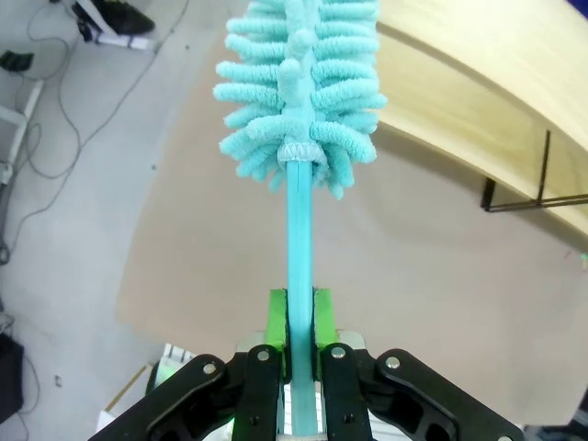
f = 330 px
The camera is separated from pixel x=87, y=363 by 135.5 centimeters.
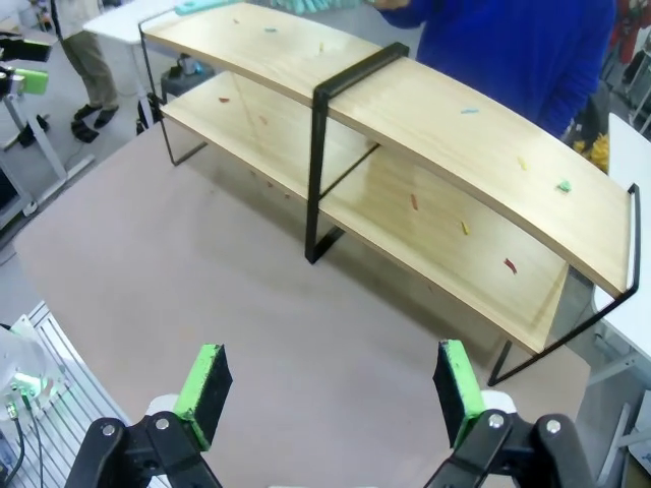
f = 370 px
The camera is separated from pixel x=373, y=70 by 43.5 centimeters.
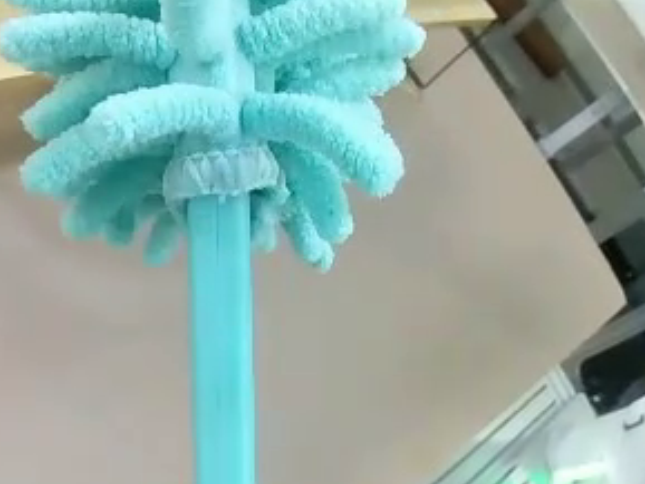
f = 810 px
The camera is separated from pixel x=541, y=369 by 102.2 centimeters.
